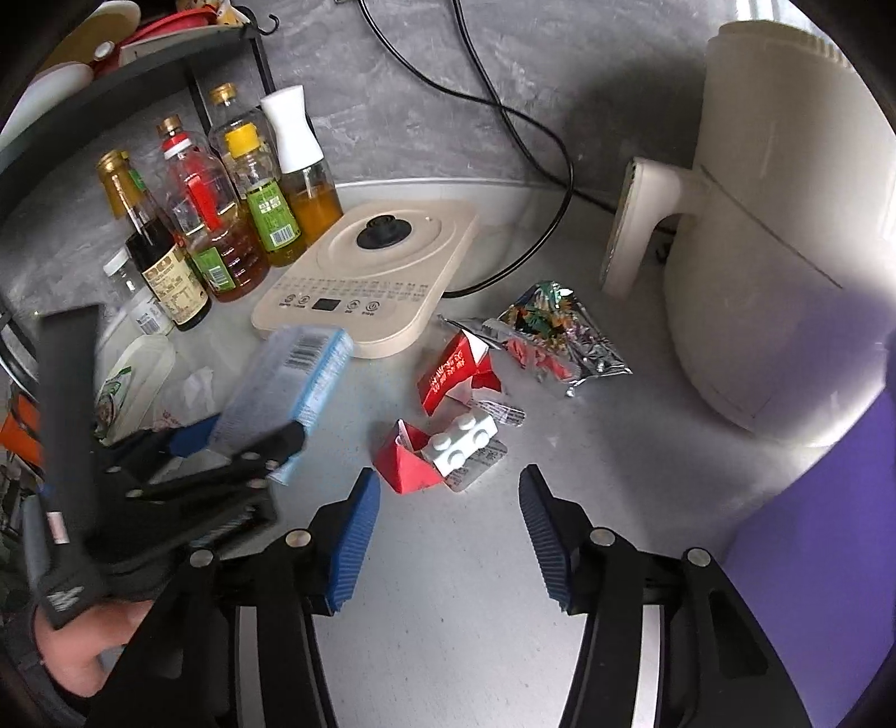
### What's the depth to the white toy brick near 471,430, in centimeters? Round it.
19 cm or so.

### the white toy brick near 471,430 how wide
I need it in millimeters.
I'd say 19 mm.

